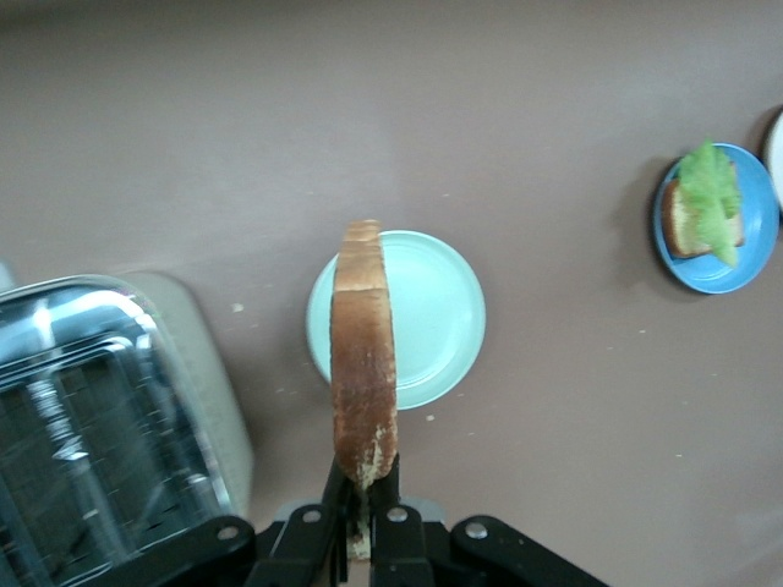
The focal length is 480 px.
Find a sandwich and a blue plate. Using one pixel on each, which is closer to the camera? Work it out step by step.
Sandwich: pixel (702, 198), depth ≈ 57.4 cm
Blue plate: pixel (705, 274), depth ≈ 63.7 cm
Depths: 57.4 < 63.7
Answer: sandwich
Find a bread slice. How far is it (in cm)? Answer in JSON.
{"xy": [678, 223], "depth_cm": 57.9}
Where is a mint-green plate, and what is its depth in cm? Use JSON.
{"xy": [438, 312], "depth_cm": 54.9}
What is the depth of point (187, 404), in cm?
32.7
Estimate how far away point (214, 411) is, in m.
0.38
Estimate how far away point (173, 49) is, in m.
0.47
